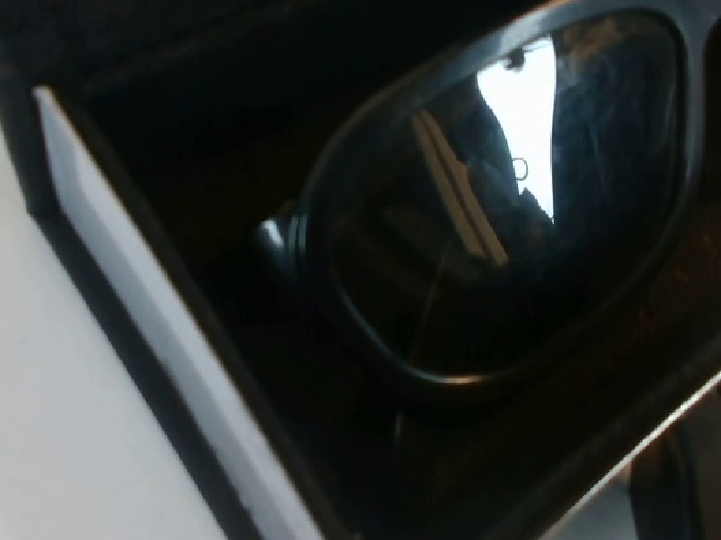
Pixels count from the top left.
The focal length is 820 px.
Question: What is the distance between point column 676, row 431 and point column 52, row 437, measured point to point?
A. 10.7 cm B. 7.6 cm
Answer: B

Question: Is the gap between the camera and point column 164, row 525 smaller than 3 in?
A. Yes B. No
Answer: B

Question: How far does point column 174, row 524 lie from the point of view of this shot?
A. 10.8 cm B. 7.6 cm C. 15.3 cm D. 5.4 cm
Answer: A

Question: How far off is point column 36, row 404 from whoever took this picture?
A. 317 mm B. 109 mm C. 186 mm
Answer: B

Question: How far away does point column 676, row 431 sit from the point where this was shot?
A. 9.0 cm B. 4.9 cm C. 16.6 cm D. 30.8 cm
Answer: A

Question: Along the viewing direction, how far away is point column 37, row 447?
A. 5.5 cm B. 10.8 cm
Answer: B

